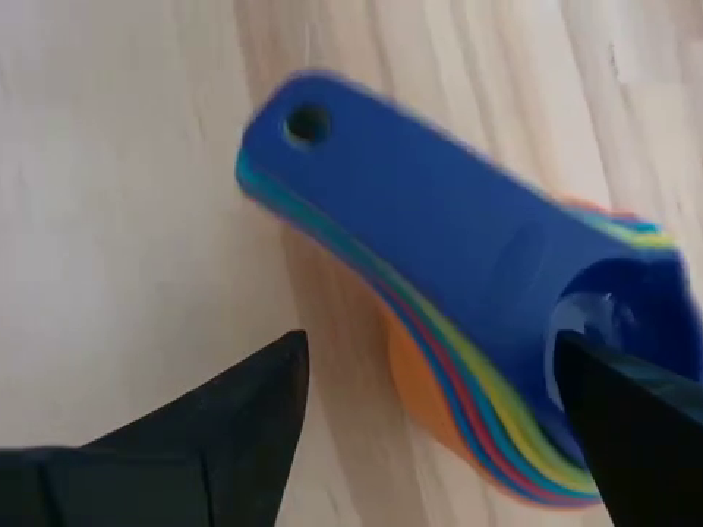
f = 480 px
- distance camera to the surface at x=123, y=123 (cm): 15.2
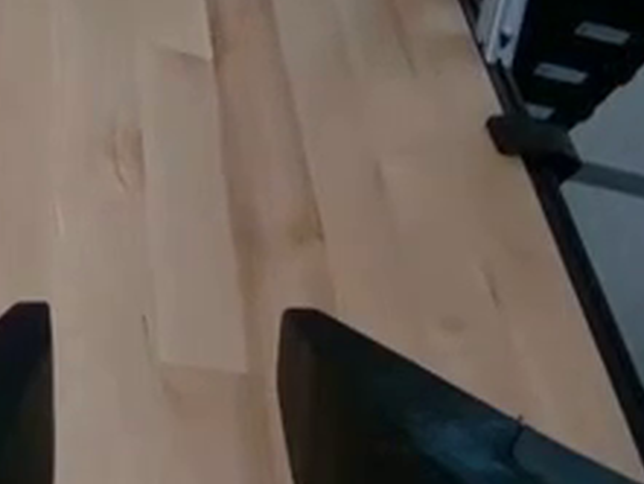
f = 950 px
- distance camera to the surface at x=499, y=74 (cm): 64.1
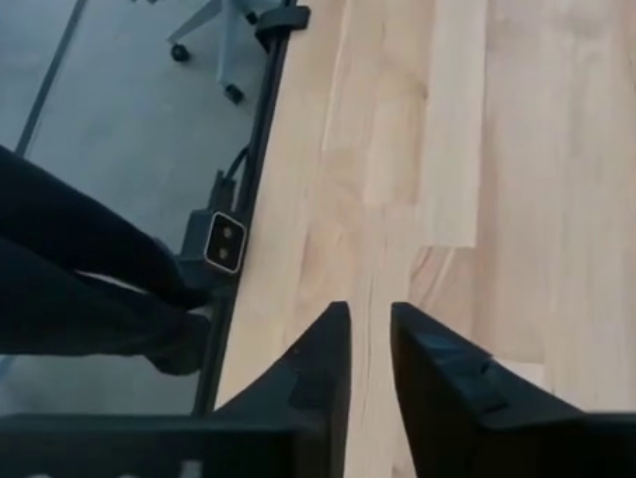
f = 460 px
- distance camera to the surface at x=157, y=31 (cm): 194.9
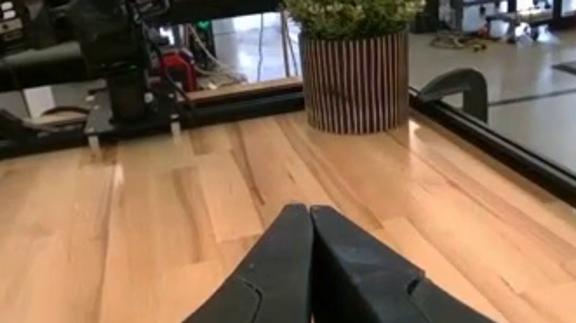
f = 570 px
- distance camera to the surface at x=194, y=210 (cm): 53.6
